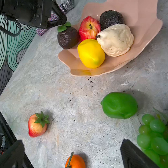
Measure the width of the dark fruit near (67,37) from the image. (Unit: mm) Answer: roughly 60 mm
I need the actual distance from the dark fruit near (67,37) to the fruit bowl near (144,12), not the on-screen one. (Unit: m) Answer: Best guess: 0.186 m.
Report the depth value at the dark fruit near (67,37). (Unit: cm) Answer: Approximately 29.6 cm.
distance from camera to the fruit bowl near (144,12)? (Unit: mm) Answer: 250 mm or so.
